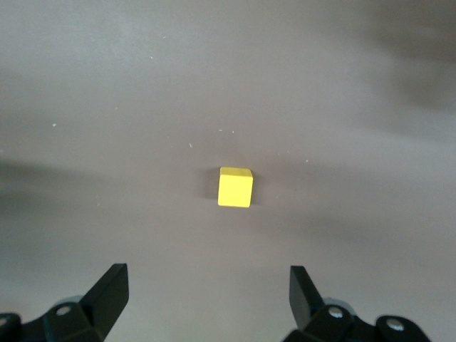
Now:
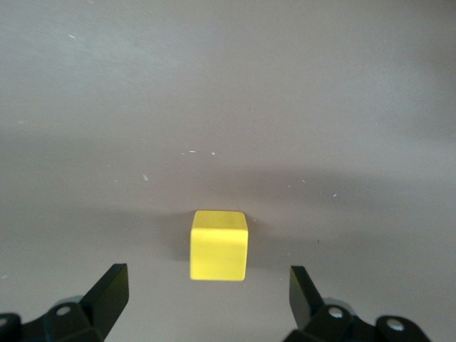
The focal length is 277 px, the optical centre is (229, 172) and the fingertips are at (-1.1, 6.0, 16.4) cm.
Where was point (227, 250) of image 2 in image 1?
[240, 188]
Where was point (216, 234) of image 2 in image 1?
[235, 178]
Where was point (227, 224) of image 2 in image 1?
[240, 174]
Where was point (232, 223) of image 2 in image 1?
[243, 173]
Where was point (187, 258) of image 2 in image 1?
[214, 196]
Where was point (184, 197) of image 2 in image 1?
[214, 157]
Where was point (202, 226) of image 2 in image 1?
[226, 174]
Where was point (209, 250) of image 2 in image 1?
[230, 187]
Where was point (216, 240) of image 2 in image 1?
[234, 181]
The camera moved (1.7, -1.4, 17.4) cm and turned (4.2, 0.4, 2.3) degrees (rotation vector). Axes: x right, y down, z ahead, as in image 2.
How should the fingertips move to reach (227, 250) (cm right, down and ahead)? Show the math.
In image 1: (240, 188)
Lens distortion: small
With the camera's turn undone = (240, 188) rotated by (-4.2, -0.4, -2.3) degrees = (239, 208)
Parallax in y = 208 − 250 = -42 px
Pixels from centre = 208 − 172 = 36 px
Depth = (focal length × move down − pixels from centre × move ahead) ÷ parallax = (277 × (-1.4) − 36 × 17.4) ÷ (-42) = (-387.8 − 626.4) ÷ (-42) = -1014.2 ÷ (-42) = 24.1 cm
Right of the camera = (x − centre x) × depth ÷ focal length = (227 − 229) × 24.1 ÷ 277 = -0.2 cm
Down from the camera = (y − centre y) × depth ÷ focal length = (250 − 172) × 24.1 ÷ 277 = 6.8 cm
Offset = (right, down, depth) − fingertips = (-0.2, 6.8, 24.1) − (-1.1, 6.0, 16.4) = (0.9, 0.8, 7.7) cm
Would the fingertips close on that exact spot? no
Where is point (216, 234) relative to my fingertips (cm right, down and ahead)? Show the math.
In image 1: (235, 178)
Lens distortion: small
With the camera's turn undone = (235, 178) rotated by (-4.2, -0.4, -2.3) degrees = (234, 198)
Parallax in y = 198 − 234 = -36 px
Pixels from centre = 198 − 172 = 26 px
Depth = (focal length × move down − pixels from centre × move ahead) ÷ parallax = (277 × (-1.4) − 26 × 17.4) ÷ (-36) = (-387.8 − 452.4) ÷ (-36) = -840.2 ÷ (-36) = 23.3 cm
Right of the camera = (x − centre x) × depth ÷ focal length = (216 − 229) × 23.3 ÷ 277 = -1.1 cm
Down from the camera = (y − centre y) × depth ÷ focal length = (234 − 172) × 23.3 ÷ 277 = 5.2 cm
Offset = (right, down, depth) − fingertips = (-1.1, 5.2, 23.3) − (-1.1, 6.0, 16.4) = (0.0, -0.8, 6.9) cm
Would the fingertips close on that exact spot? no
